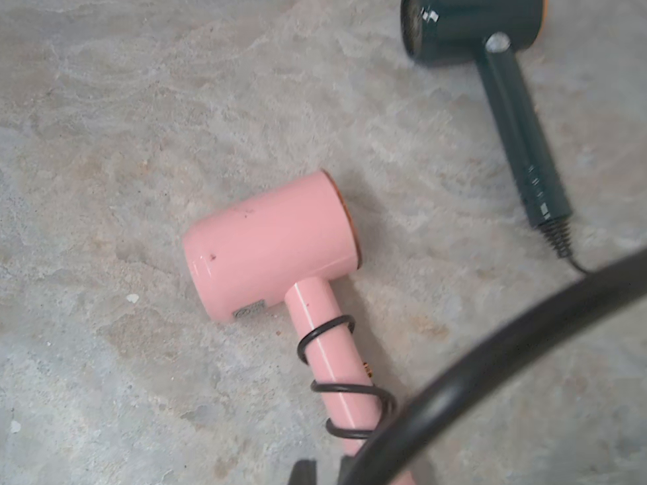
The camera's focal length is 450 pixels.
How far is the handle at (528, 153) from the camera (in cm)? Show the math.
Real size ≈ 15.1 cm
Edges: (492, 50), (552, 221)
Apparent size = √((552 − 492)² + (221 − 50)²) = 181 px
Distance from the camera = focal length × real size ÷ apparent size = 450 × 15.1 ÷ 181 = 37.5 cm
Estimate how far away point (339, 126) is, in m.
0.41
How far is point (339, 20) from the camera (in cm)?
46.4
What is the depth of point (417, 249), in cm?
37.1
